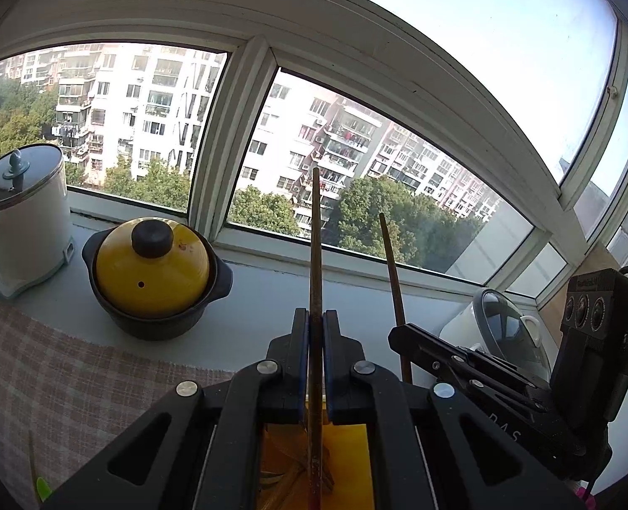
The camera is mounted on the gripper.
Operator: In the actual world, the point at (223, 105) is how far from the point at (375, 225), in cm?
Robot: They're about 36.1 cm apart.
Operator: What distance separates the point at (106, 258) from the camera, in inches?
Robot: About 8.6 in from the camera.
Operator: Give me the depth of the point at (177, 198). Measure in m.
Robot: It's 0.398 m away.
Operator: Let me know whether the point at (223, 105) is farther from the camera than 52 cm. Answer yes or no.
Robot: No
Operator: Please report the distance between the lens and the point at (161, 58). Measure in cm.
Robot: I'd estimate 23.5 cm.
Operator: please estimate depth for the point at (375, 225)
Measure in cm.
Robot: About 51.2 cm.
